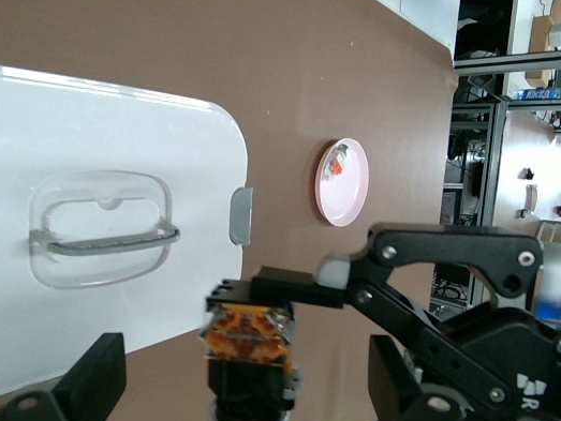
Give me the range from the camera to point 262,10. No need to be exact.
Roughly 655 millimetres

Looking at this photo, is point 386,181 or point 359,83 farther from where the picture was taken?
Point 386,181

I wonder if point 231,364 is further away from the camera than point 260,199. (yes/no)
No

